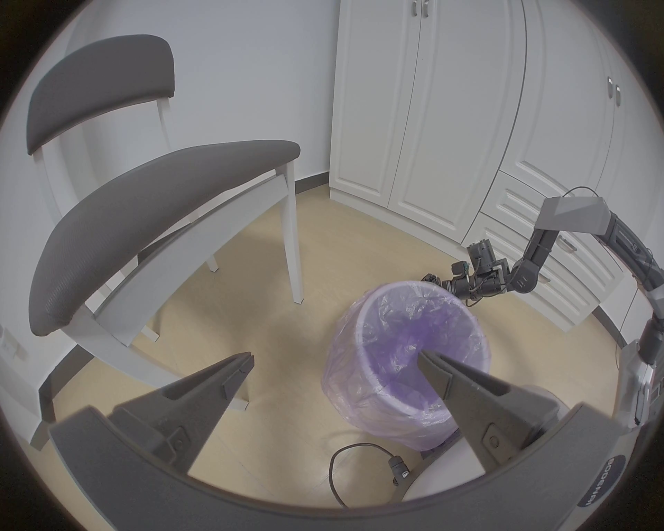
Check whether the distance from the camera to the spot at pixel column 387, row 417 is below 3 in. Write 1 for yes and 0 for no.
0
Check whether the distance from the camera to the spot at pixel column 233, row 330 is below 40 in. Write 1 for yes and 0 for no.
1
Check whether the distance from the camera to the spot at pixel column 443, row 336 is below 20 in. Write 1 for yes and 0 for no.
1
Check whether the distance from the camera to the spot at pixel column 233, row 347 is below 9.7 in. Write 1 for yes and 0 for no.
0
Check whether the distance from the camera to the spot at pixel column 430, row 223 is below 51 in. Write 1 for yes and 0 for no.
1
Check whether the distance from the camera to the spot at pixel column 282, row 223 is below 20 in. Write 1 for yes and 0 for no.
1
